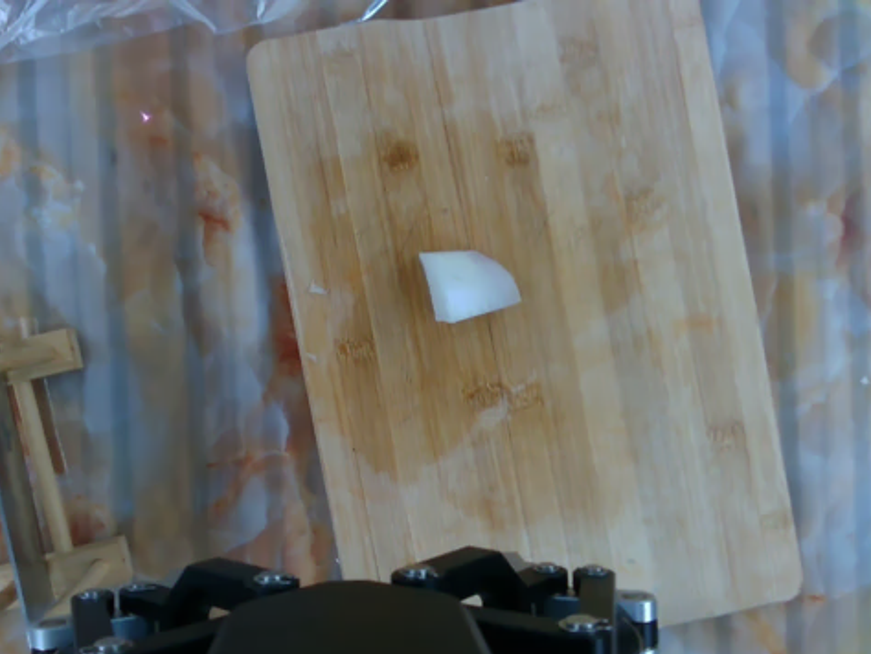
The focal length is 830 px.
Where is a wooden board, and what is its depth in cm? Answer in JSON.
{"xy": [548, 430], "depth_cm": 42.2}
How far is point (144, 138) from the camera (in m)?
0.43
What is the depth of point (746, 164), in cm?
44.0
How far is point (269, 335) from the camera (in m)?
0.43
